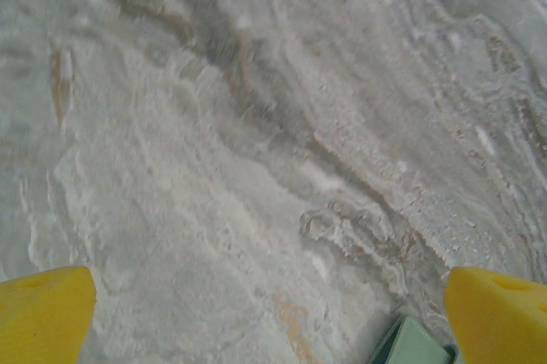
The scene depth at the card holder at 412,347 is 25.5cm.
Aligning the claw with the card holder at 412,347 in the tool frame takes 10.6cm right and 16.6cm down.
